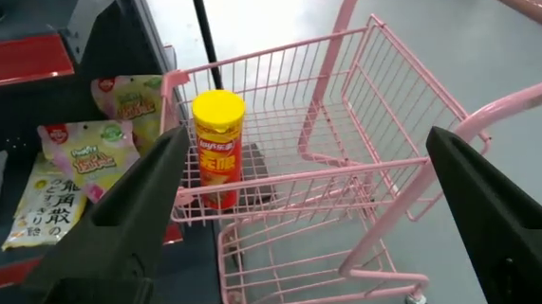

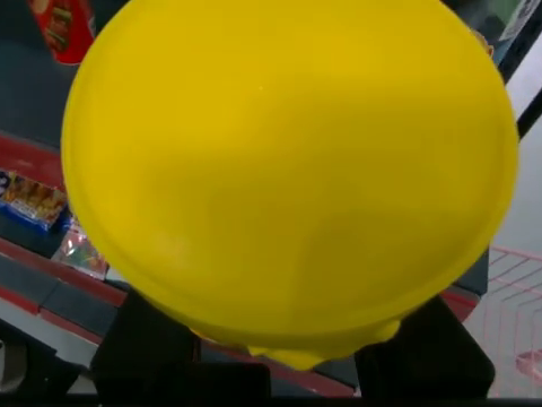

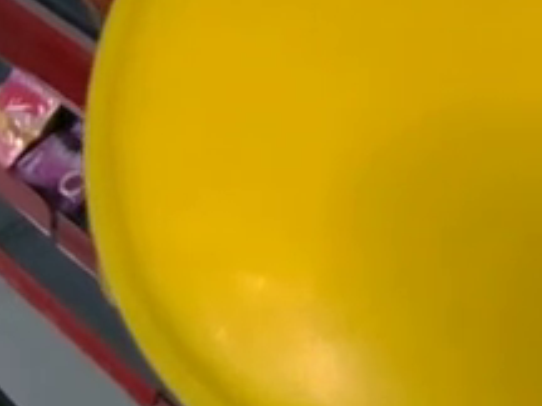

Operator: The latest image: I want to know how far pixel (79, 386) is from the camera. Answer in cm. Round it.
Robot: 140 cm.
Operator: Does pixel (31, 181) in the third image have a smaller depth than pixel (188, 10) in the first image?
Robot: Yes.
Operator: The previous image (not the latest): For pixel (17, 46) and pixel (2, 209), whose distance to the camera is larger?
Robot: Pixel (2, 209).
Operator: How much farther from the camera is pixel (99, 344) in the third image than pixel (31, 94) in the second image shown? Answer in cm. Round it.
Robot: 92 cm.
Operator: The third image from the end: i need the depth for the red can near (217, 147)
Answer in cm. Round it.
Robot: 43 cm.
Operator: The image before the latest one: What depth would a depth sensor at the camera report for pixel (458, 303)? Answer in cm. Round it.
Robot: 32 cm.
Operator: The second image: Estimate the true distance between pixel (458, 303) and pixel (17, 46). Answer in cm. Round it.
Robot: 60 cm.
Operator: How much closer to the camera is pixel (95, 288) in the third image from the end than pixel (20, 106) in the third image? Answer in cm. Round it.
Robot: 99 cm.
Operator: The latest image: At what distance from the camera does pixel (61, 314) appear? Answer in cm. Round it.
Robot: 141 cm.
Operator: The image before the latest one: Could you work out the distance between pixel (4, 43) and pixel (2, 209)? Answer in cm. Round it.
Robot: 45 cm.
